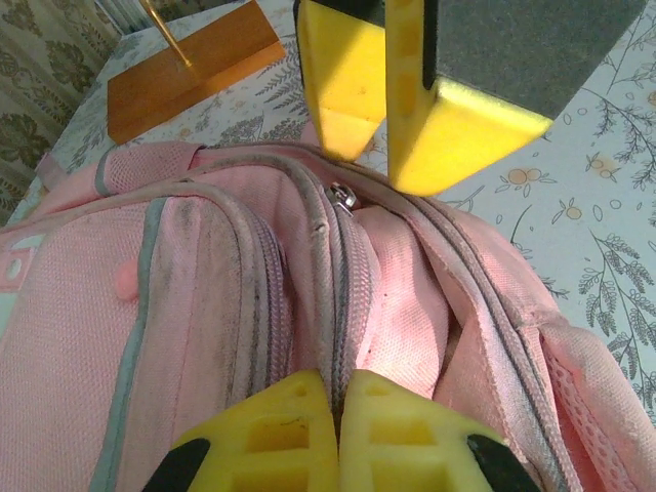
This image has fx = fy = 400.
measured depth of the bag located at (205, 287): 12 centimetres.
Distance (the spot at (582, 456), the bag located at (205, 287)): 11 centimetres.
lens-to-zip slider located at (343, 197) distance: 12 centimetres.
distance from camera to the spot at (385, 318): 10 centimetres.
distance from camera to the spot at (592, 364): 11 centimetres.
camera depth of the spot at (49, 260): 16 centimetres.
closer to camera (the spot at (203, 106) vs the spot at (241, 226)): The spot at (241, 226).
